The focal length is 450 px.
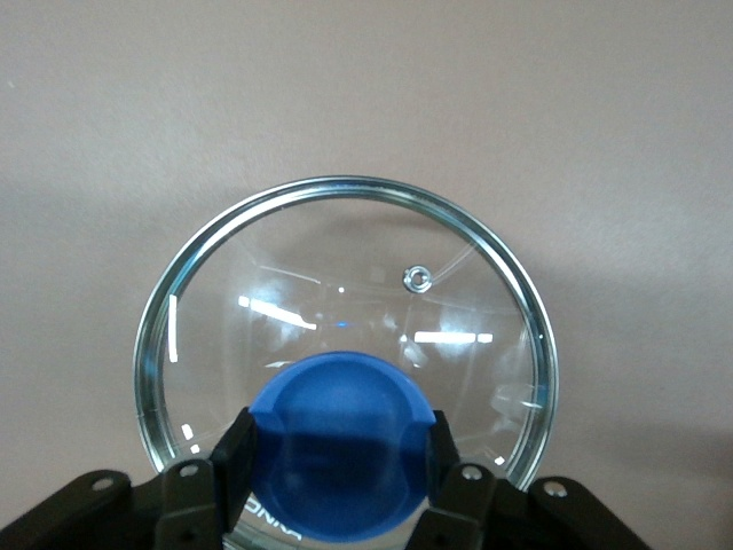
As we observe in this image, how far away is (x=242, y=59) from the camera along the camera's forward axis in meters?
0.25

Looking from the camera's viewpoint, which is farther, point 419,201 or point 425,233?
point 425,233

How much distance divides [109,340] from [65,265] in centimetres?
5.1

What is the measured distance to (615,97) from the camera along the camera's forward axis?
0.26 meters

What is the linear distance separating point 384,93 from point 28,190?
0.21 meters

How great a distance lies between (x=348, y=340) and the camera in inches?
10.13

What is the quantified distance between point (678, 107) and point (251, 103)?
248mm

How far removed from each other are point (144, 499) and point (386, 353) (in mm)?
161

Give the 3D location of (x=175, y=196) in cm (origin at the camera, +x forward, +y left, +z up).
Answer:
(25.6, 11.3, 4.8)

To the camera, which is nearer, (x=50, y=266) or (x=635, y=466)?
(x=50, y=266)

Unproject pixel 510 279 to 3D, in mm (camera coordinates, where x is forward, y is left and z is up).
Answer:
(196, -62, 0)

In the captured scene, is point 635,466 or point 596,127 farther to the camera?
point 635,466

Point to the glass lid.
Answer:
(229,285)

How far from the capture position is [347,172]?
0.842ft

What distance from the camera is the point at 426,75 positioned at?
0.25 metres

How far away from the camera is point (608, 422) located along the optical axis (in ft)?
0.91

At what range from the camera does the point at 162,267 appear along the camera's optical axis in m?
0.26

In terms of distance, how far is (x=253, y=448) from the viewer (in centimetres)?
14.8
